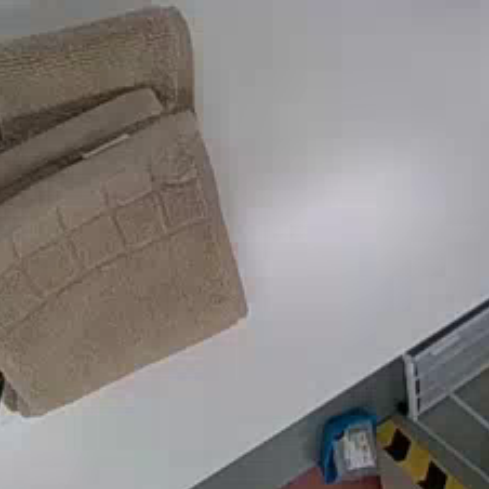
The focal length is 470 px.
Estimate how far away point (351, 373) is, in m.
0.49
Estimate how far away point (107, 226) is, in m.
0.28
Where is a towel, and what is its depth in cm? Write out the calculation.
Pixel: (96, 249)
Endpoints: (13, 39), (108, 381)
Size in pixels = √((108 - 13)² + (381 - 39)²) = 355 px
True size ≈ 21.3 cm
Depth = focal length × true size / size in pixels = 470 × 21.3 / 355 = 28.2 cm
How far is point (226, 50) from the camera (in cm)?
29.8
